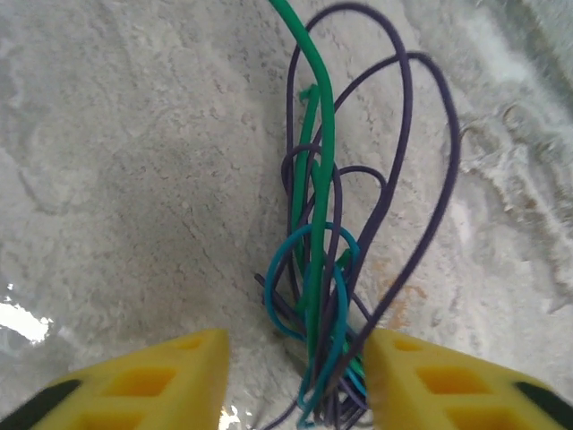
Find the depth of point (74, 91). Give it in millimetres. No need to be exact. 88 millimetres.
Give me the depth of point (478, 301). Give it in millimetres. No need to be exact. 140 millimetres.
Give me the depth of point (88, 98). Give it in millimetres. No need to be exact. 90 millimetres.
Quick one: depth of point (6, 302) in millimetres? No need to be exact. 88 millimetres.
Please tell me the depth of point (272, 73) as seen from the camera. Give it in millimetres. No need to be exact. 104 millimetres.
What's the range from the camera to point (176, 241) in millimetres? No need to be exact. 100 millimetres.
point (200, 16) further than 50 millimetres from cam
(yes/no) Yes.
